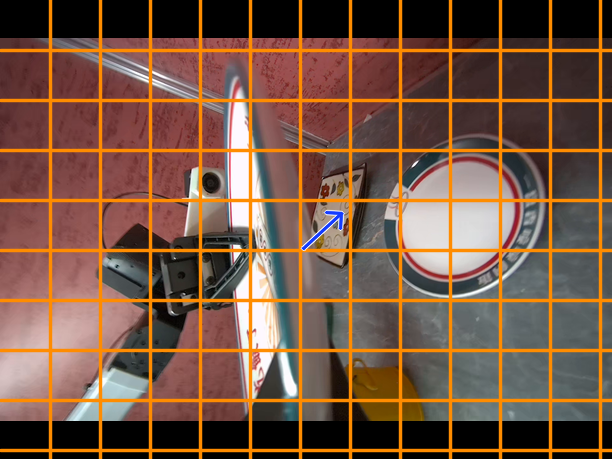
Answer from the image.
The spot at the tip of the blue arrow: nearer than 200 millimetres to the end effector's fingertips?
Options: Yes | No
No

